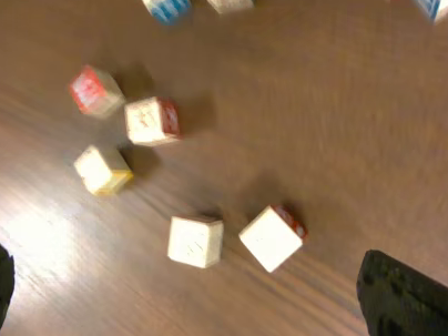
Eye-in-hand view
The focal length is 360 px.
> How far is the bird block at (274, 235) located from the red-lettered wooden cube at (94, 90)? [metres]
0.190 m.
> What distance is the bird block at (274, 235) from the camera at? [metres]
0.231 m.
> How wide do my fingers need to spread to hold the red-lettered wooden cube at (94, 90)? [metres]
0.045 m.
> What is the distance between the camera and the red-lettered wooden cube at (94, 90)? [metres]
0.313 m.
